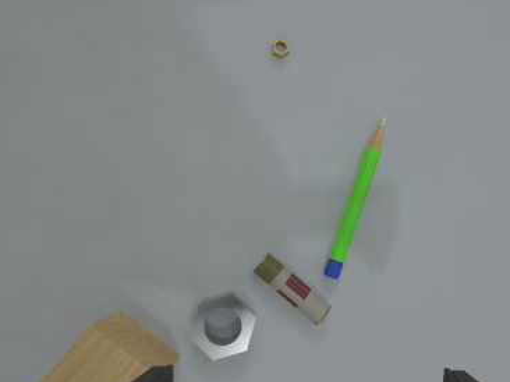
Operator: Along the approach direction, how far is the pencil at pixel (354, 205) past the fingertips?
Robot: approximately 9.1 cm
Operator: I need to point straight at the nut at pixel (280, 43). How much left/right, how much up/down?
Robot: left by 1.8 cm, up by 15.8 cm
Operator: tcp to the battery at pixel (293, 289) along the approach axis, how far
Robot: approximately 7.2 cm
Operator: To center the gripper on the pencil at pixel (354, 205), go left or right?
Robot: right
Operator: Gripper-to-battery at pixel (293, 289) alignment offset, please.
Robot: left by 0.9 cm, up by 1.3 cm
